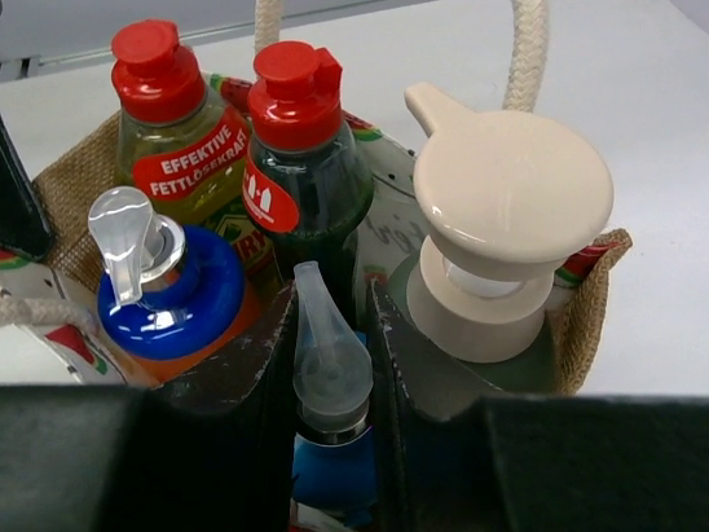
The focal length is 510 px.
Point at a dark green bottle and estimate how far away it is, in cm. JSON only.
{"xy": [308, 202], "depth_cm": 17.2}
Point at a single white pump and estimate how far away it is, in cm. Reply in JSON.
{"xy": [510, 189], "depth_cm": 12.3}
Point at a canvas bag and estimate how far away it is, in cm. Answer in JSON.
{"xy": [588, 306], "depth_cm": 16.5}
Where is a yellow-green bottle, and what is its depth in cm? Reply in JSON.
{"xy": [180, 181], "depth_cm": 19.7}
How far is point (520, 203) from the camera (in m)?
0.120
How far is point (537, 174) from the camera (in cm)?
12.5
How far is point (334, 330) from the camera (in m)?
0.126
